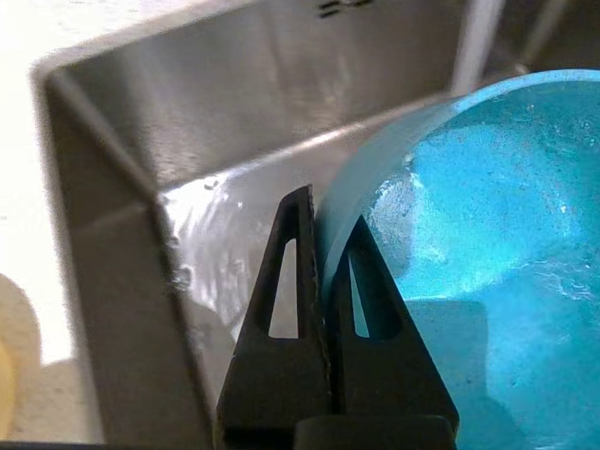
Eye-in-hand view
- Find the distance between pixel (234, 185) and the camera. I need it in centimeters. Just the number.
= 51.0
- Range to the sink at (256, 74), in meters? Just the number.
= 0.404
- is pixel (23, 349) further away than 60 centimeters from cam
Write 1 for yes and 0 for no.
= 0
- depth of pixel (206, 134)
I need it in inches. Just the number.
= 17.7
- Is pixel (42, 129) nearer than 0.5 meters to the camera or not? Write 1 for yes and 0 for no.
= 1
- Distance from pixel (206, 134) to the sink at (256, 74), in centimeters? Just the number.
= 8.5
